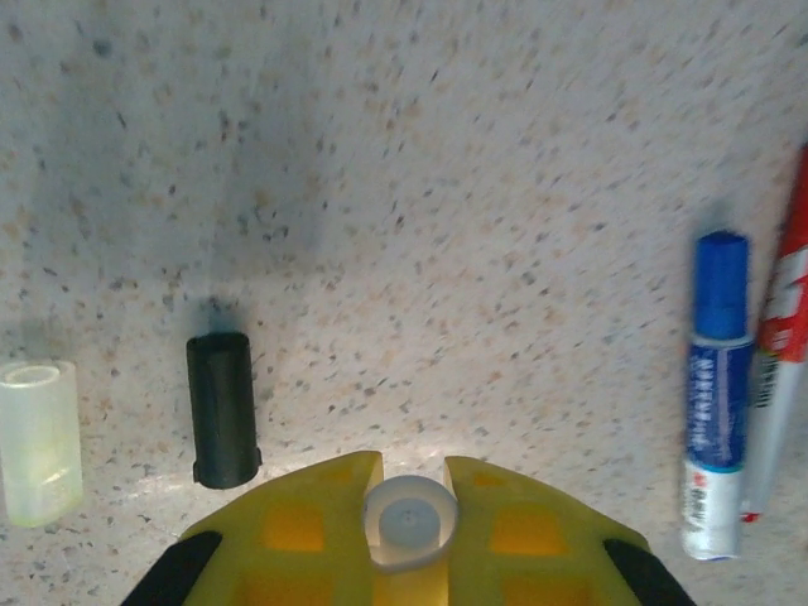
Query: How wide must the gripper open to fit around the loose black cap at column 225, row 410? I need it in metres. Format: JSON
Result: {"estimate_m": 0.015}
Query: Need to know how long the loose black cap at column 225, row 410 is before moving on. I need it in metres. Format: JSON
Result: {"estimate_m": 0.040}
Query: What's the as-the-crow-flies distance from the loose black cap at column 225, row 410 to the red pen at column 784, row 330? I need it in metres. Format: JSON
Result: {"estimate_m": 0.188}
